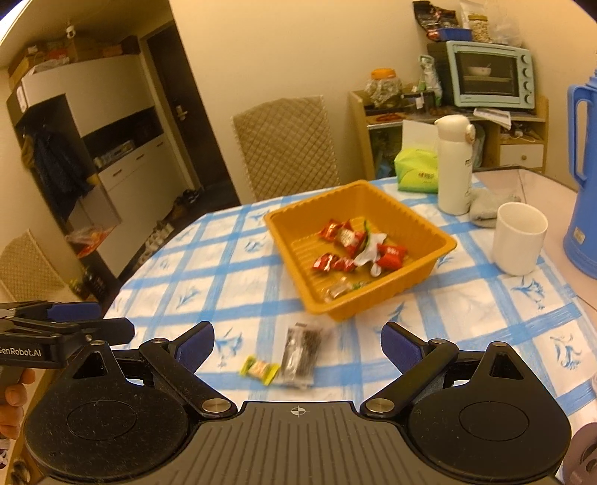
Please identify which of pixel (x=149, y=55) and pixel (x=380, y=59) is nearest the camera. Pixel (x=380, y=59)
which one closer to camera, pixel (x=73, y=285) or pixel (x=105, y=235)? Pixel (x=73, y=285)
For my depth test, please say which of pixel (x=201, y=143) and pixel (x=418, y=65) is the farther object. Pixel (x=201, y=143)
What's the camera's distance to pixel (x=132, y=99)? 2.21 m
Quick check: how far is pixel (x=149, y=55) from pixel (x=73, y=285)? 2.66 m
